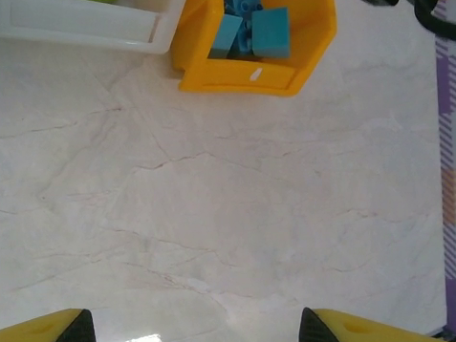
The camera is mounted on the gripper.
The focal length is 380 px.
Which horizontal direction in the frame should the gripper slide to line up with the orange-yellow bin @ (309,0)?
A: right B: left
A
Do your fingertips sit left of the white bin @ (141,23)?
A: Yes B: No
B
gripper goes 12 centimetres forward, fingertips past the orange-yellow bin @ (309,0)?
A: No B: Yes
A
